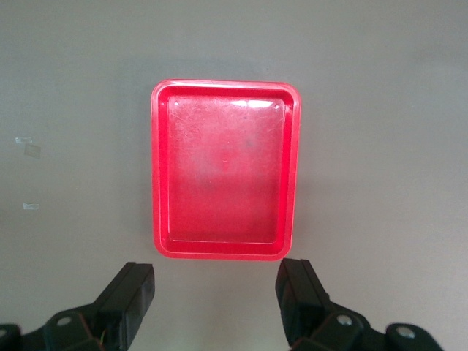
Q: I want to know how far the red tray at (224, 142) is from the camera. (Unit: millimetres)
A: 536mm, roughly.
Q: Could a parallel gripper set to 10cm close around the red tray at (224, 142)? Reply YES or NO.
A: NO
